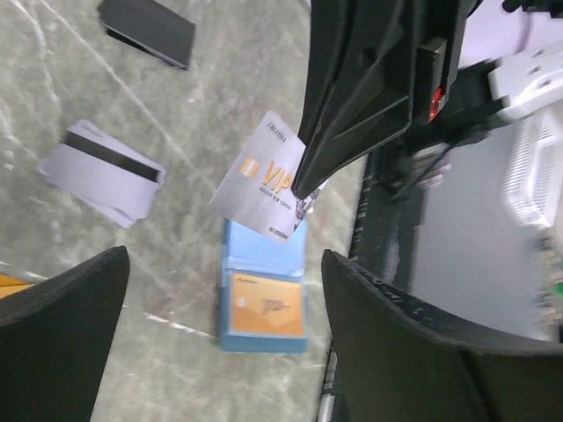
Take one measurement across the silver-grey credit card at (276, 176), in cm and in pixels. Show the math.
Actual size ≈ 5.4 cm
Endpoints: (245, 227), (300, 140)
Size in the image = √((300 − 245)² + (227 − 140)²) = 103 px
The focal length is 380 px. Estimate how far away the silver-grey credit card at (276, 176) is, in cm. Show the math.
Distance from the camera = focal length × actual size / size in the image = 380 × 5.4 / 103 = 19.9 cm
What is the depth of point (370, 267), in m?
0.486
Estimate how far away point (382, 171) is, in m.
0.517
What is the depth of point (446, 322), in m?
0.080
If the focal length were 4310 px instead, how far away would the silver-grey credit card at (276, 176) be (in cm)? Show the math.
Distance from the camera = focal length × actual size / size in the image = 4310 × 5.4 / 103 = 226.0 cm
